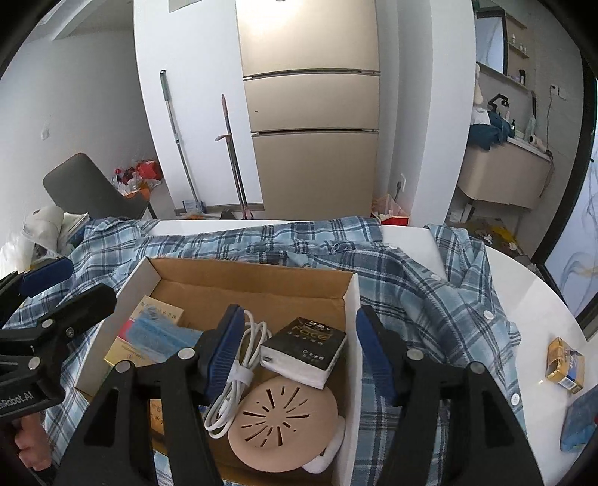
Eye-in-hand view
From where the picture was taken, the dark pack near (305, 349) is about 14.6 cm away.
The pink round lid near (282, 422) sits 11.6 cm from the camera.
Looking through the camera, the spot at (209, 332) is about 8.8 cm away.
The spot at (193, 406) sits 5.1 cm from the camera.
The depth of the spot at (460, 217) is 148.1 cm.
